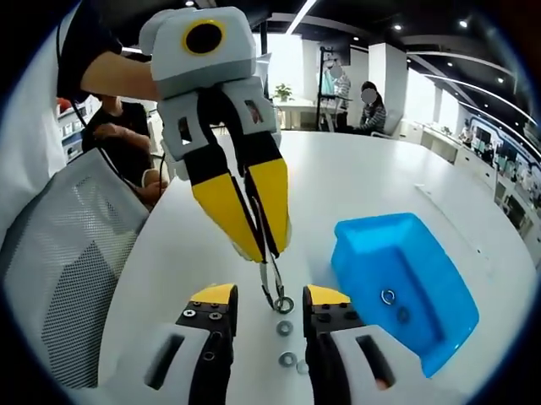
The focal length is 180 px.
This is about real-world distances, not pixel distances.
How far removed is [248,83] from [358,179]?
1.036 ft

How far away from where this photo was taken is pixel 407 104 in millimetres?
2746

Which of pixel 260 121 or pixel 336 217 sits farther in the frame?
pixel 336 217

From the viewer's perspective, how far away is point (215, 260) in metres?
0.192

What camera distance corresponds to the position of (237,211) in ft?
0.278

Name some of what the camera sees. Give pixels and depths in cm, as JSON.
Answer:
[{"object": "washer", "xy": [285, 305], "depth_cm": 15.0}]

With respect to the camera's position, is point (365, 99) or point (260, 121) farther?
point (365, 99)

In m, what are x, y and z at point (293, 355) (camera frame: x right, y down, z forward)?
(0.018, 0.124, 0.109)

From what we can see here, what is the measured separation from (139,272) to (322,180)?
34.2 cm

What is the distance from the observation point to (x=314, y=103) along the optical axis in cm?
211.3

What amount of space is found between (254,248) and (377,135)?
2135 mm

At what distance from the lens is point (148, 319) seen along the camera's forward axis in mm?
122

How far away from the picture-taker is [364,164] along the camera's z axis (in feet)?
1.370

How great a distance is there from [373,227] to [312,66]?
4.152 m

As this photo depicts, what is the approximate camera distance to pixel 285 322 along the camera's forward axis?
0.135 m

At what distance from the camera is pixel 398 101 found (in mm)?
2700

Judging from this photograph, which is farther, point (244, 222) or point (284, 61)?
point (284, 61)

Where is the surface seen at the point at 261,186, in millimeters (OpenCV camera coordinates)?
(-5, -10, 90)
